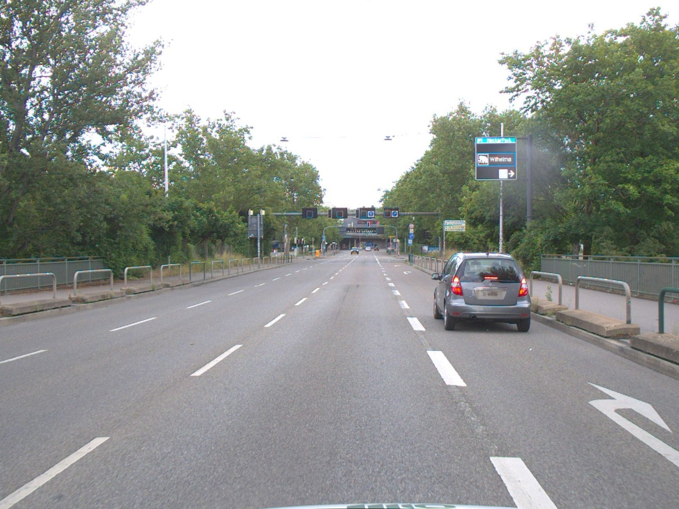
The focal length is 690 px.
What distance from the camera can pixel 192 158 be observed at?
2727 inches

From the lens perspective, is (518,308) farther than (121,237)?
No

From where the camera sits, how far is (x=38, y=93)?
2952 cm

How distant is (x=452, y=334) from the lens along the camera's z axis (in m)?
13.2

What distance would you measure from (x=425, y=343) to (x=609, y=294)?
42.3ft

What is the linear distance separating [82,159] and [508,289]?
2559 centimetres

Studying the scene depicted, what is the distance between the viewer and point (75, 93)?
30146mm

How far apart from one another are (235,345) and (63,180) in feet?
69.2

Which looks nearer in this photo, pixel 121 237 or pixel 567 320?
pixel 567 320

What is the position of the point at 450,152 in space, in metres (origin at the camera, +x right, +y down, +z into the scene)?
(11.90, -10.36, 72.63)

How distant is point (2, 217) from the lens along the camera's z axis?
31.0m

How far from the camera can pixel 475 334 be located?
43.5ft

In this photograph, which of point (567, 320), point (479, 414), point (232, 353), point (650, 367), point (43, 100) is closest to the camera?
point (479, 414)

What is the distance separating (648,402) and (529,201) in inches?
1328

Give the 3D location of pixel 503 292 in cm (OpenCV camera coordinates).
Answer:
(315, 69, 1307)

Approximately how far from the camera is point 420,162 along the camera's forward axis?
7779 centimetres

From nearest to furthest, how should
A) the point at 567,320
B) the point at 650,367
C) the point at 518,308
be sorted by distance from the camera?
the point at 650,367, the point at 518,308, the point at 567,320

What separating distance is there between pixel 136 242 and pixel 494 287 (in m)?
28.2

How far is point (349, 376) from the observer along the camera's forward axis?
8.65m

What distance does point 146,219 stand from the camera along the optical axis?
33757 millimetres

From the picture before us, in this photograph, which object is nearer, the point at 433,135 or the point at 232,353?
the point at 232,353

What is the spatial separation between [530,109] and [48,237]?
25151mm

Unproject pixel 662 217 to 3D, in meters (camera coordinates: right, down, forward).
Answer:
(15.80, -1.70, 32.90)
